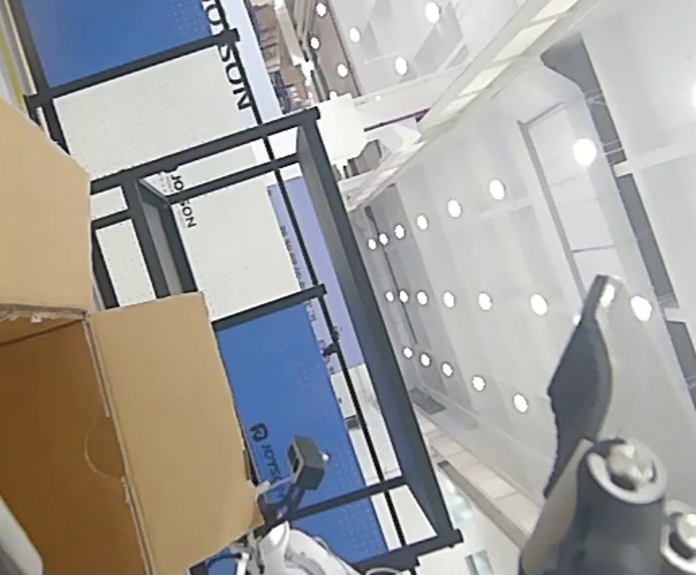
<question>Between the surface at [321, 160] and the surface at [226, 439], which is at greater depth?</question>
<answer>surface at [321, 160]</answer>
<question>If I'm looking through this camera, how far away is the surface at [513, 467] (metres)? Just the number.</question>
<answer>6.86</answer>
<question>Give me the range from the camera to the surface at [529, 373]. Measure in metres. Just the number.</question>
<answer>6.90</answer>
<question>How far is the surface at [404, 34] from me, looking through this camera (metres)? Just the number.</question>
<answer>6.21</answer>
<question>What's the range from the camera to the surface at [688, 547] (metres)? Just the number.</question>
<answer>0.09</answer>
